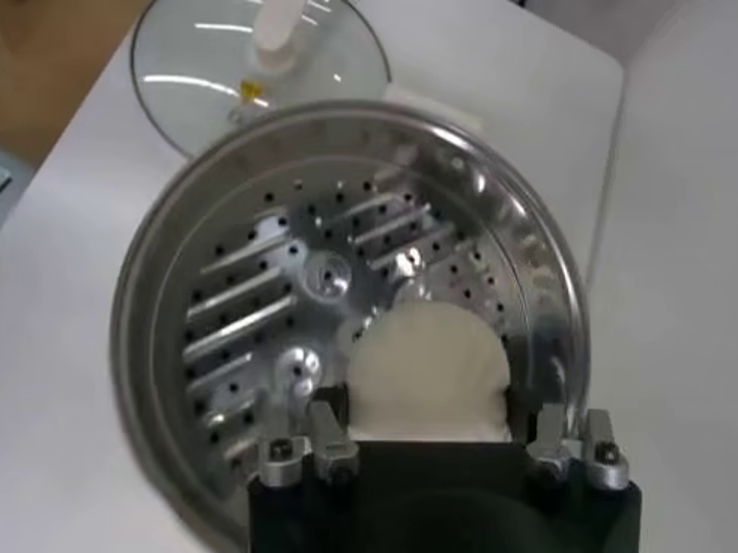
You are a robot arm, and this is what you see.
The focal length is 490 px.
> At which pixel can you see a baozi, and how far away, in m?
(426, 376), 0.218 meters
